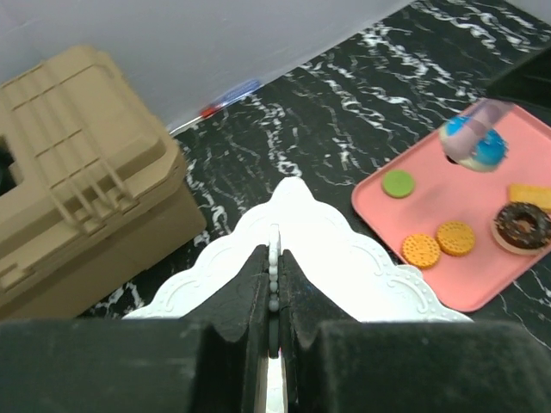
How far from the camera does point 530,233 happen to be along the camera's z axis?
17.57 inches

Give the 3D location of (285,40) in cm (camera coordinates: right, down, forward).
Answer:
(1.8, -29.2, 65.2)

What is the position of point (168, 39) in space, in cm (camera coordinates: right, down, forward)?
(-15.8, -24.7, 55.1)

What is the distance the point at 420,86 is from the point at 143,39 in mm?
443

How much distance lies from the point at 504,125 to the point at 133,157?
0.530 meters

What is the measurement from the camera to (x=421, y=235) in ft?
1.591

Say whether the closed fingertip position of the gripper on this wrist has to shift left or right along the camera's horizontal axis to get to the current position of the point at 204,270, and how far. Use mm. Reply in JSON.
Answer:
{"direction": "left", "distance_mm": 42}

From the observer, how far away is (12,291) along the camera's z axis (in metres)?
0.356

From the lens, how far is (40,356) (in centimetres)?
3.1

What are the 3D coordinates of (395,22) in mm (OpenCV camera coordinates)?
(229, -350, 705)

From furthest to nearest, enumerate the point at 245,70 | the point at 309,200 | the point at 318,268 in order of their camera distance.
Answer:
1. the point at 245,70
2. the point at 309,200
3. the point at 318,268

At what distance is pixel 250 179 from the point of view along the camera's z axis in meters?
0.580

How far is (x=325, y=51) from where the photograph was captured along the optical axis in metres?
0.693

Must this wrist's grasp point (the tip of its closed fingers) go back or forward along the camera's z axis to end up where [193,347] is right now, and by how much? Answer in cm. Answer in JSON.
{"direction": "back", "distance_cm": 11.5}

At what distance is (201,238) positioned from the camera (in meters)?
0.541

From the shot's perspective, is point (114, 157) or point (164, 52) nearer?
point (114, 157)

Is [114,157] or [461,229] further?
[461,229]

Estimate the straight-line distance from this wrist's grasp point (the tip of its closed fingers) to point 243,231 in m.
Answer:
0.082

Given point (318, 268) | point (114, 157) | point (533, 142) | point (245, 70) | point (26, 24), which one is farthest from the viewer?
point (245, 70)

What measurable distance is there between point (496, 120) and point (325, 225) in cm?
22.9

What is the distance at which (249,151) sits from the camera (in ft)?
1.989

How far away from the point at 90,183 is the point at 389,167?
39.5cm

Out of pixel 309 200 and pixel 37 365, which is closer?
pixel 37 365

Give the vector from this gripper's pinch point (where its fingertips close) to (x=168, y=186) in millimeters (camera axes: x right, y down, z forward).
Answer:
(-110, -40, 236)

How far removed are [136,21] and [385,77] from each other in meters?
0.404

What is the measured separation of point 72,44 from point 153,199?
27.2 cm

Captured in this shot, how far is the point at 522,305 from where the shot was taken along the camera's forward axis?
17.22 inches
